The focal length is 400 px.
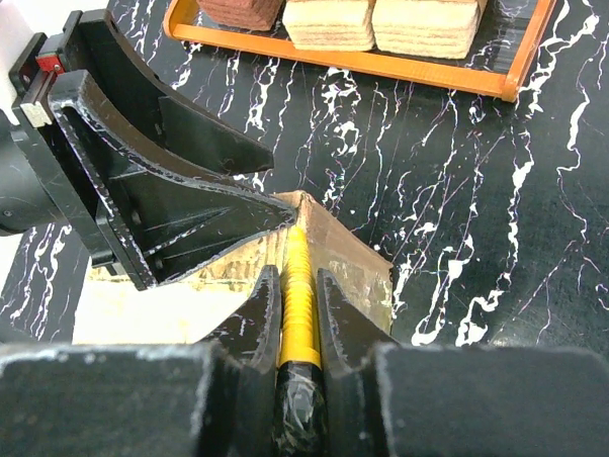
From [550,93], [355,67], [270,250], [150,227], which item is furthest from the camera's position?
[355,67]

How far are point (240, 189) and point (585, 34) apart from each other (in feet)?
1.301

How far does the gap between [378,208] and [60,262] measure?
1.651ft

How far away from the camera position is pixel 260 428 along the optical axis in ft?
0.201

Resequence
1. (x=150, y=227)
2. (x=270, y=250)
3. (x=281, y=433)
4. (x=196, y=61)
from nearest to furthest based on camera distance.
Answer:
(x=281, y=433)
(x=150, y=227)
(x=270, y=250)
(x=196, y=61)

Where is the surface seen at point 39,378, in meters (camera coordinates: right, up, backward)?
(-0.022, -0.013, -0.033)

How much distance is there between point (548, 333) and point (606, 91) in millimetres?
230

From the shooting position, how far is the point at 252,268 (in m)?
0.222

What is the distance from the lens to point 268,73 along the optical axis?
0.527 meters

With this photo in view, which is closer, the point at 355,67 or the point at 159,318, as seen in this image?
the point at 159,318

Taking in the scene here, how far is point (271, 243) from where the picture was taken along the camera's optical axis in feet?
0.727

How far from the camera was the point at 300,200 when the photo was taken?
8.66 inches

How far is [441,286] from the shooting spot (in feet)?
1.256

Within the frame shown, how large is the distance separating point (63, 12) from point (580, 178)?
0.822 metres

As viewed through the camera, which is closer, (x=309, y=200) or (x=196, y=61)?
(x=309, y=200)

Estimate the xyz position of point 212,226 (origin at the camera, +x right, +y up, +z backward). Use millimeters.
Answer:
(-45, 1, -196)

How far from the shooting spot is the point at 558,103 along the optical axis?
1.233 ft

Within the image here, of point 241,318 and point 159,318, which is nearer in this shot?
point 241,318

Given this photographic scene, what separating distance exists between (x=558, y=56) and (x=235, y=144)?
34.7cm

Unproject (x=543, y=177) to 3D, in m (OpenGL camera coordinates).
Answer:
(0.225, 0.048, -0.367)

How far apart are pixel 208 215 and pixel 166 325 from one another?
0.280ft

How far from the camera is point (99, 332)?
0.833 ft

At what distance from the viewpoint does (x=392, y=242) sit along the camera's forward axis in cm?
41.2
